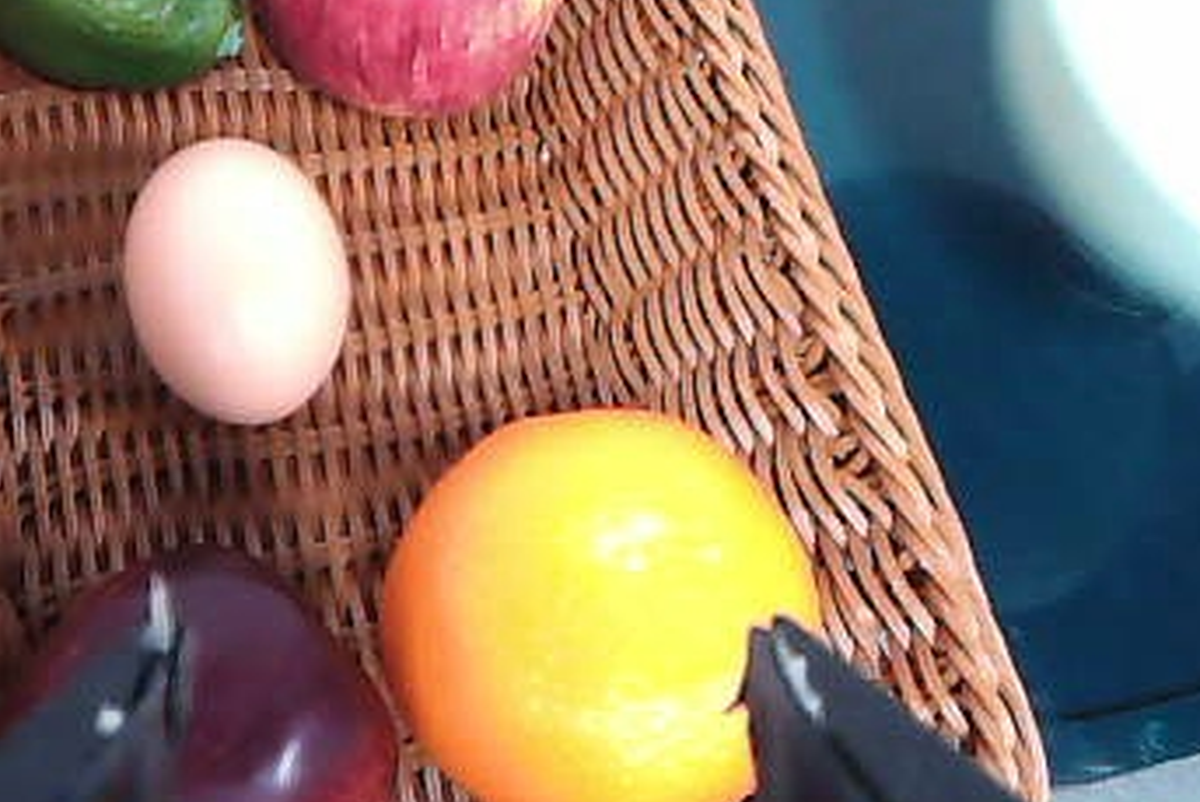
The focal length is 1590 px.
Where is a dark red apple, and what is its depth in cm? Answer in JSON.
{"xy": [288, 730], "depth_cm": 24.6}
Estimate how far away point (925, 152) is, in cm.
40.5
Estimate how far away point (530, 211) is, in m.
0.367
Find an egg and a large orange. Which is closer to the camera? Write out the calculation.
Egg: at (236, 257), depth ≈ 30.1 cm
Large orange: at (593, 562), depth ≈ 26.5 cm
Depths: 26.5 < 30.1
Closer to the camera: large orange
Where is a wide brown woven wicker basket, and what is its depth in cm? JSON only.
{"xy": [617, 236], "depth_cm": 35.3}
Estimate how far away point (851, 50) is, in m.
0.416
